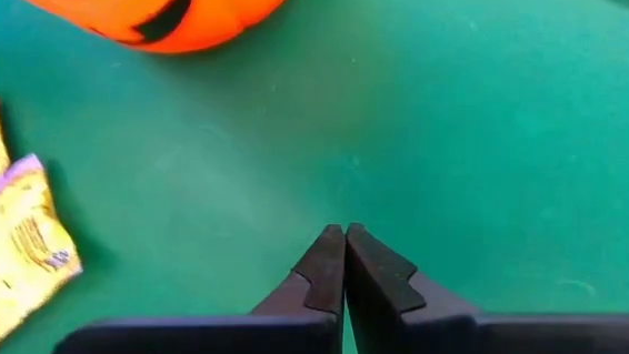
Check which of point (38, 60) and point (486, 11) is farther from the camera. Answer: It would be point (38, 60).
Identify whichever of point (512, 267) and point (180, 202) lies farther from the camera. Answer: Point (180, 202), by depth.
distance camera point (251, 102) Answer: 18.4 cm from the camera.
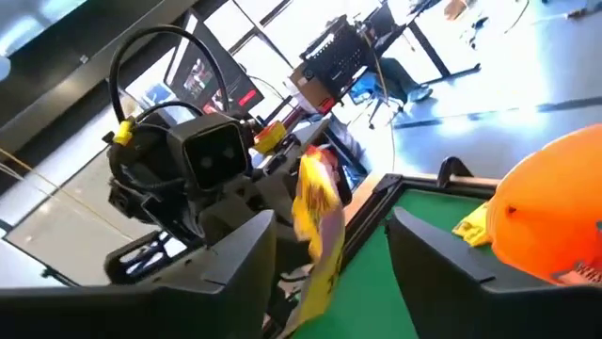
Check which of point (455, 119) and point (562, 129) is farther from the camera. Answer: It would be point (455, 119).
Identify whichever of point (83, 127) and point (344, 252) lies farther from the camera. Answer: Point (83, 127), by depth.
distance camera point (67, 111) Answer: 287.8 cm from the camera.
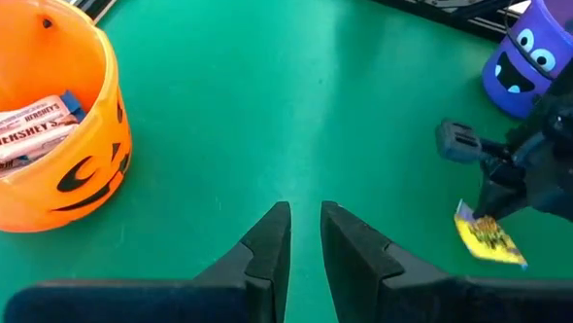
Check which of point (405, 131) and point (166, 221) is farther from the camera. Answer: It would be point (405, 131).
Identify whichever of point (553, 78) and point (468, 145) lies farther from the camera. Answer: Point (553, 78), by depth.
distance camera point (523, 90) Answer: 41.0 cm from the camera.
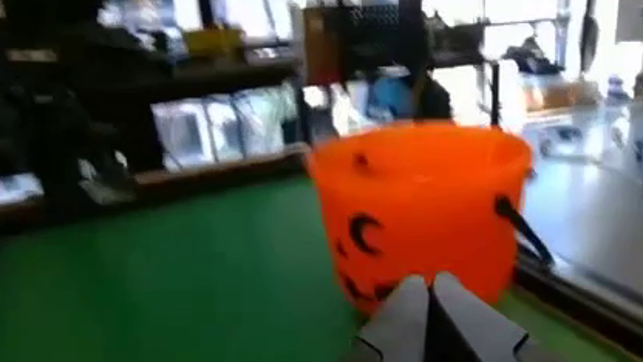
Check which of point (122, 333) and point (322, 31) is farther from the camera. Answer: It would be point (322, 31).
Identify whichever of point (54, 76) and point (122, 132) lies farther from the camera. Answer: Point (122, 132), by depth.
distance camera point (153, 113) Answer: 106.9 cm from the camera.
